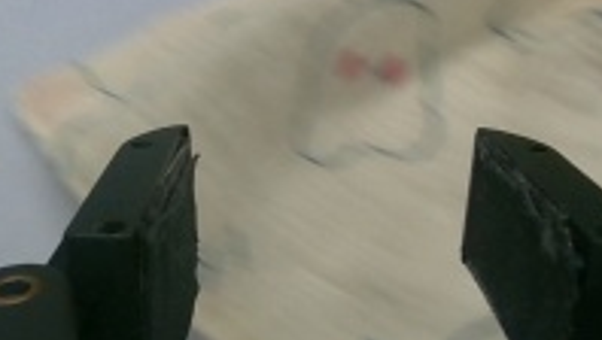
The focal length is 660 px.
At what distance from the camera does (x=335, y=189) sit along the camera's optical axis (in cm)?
18.3

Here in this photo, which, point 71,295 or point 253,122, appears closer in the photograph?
point 71,295

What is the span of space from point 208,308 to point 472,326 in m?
0.066

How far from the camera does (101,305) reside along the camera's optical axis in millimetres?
76

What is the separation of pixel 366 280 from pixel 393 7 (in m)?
0.091

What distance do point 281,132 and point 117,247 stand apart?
12.1cm

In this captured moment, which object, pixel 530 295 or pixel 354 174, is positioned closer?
pixel 530 295

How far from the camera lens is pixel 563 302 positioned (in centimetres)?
7.9

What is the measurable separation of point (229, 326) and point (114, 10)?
116 millimetres

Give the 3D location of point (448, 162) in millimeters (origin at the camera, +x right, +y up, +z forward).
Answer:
(42, 2, 188)

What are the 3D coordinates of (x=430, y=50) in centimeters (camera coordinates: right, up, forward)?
(4.0, 3.7, 21.0)

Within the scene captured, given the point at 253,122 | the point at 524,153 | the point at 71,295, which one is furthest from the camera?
the point at 253,122

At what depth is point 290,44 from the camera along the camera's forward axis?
210 mm

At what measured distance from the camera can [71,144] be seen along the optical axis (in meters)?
0.190

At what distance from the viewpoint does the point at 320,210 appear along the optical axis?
179 mm

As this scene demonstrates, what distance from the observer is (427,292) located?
0.548 ft

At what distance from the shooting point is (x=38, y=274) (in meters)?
0.074

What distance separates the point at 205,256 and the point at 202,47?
2.87 inches

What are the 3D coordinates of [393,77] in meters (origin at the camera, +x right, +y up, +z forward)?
(0.028, 0.028, 0.204)

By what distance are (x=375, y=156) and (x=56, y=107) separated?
96 mm

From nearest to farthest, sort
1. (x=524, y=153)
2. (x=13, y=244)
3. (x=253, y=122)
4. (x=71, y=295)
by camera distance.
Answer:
(x=71, y=295) < (x=524, y=153) < (x=13, y=244) < (x=253, y=122)

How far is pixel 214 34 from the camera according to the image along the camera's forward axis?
21.3 cm
